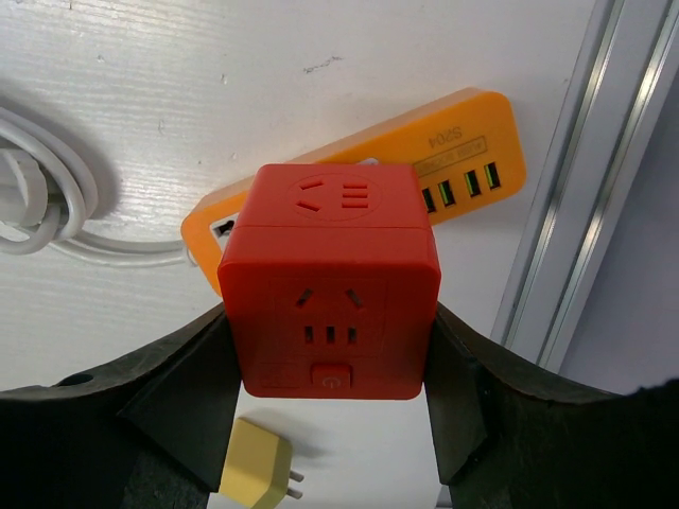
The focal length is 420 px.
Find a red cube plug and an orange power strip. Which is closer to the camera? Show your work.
Red cube plug: at (331, 273), depth ≈ 10.8 cm
Orange power strip: at (458, 140), depth ≈ 17.7 cm
Compare the depths: 10.8 < 17.7
Closer to the camera: red cube plug
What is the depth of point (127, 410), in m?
0.068
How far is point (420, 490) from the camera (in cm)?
31.9
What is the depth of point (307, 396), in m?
0.134
